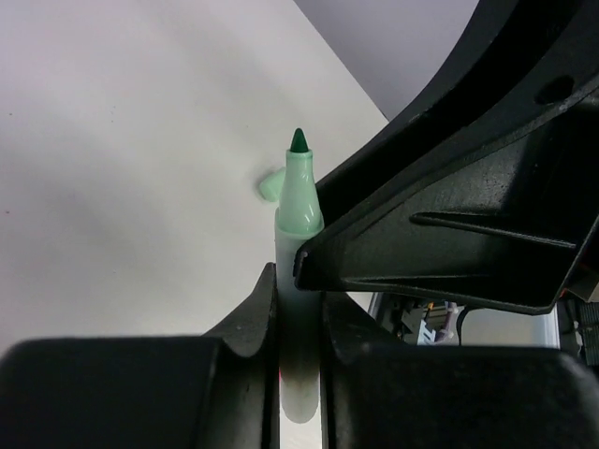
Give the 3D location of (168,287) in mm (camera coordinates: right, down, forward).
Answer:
(-104, 47, 280)

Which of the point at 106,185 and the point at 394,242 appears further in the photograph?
the point at 106,185

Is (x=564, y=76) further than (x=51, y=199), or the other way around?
(x=51, y=199)

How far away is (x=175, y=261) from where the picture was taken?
0.290 m

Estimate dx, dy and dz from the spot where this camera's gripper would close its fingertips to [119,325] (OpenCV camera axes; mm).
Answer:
(-125, 50, 100)

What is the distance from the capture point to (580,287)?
12.2cm

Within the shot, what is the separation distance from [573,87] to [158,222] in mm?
273

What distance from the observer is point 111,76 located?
0.976 feet

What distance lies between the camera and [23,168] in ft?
0.782

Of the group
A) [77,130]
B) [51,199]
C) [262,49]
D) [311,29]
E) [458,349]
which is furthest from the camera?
[311,29]

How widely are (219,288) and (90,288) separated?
97mm

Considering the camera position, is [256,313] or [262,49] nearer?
[256,313]

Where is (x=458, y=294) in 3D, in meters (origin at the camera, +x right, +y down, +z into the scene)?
(0.047, 0.021, 0.111)

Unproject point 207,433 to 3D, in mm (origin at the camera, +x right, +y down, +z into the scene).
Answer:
(-10, 21, 37)

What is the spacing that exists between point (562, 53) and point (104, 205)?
0.275 m

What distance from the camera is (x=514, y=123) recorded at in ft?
0.293

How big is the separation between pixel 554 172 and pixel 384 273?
0.057 metres

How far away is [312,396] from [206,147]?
0.272 metres

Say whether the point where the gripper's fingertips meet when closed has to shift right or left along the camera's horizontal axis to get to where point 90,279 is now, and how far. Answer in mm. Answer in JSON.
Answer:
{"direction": "left", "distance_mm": 143}

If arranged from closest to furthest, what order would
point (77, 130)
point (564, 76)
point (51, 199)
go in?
point (564, 76) → point (51, 199) → point (77, 130)

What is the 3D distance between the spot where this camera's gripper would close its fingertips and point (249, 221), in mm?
208

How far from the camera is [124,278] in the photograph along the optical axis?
0.260 m

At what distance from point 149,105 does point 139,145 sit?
0.136 feet

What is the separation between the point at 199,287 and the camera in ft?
0.974

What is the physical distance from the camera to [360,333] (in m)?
0.080

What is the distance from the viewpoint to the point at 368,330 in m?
0.082

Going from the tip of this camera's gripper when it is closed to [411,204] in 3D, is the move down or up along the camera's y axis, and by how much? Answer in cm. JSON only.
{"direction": "up", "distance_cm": 2.4}
